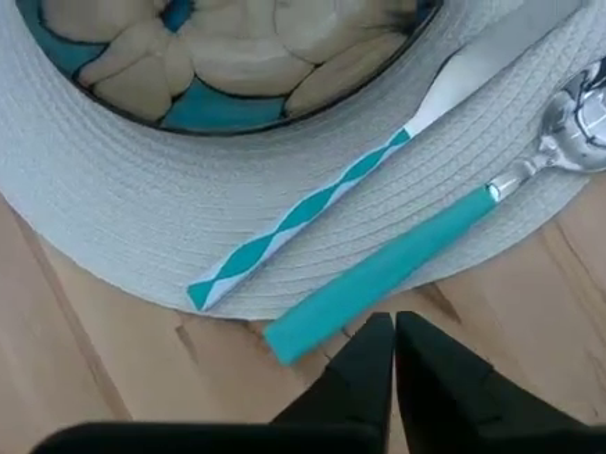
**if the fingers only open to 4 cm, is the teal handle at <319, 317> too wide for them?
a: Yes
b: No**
b

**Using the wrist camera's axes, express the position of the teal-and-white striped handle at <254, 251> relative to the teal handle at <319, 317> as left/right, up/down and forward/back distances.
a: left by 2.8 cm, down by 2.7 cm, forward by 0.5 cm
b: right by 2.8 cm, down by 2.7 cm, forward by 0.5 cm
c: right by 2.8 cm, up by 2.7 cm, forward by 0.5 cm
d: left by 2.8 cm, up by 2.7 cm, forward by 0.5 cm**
d

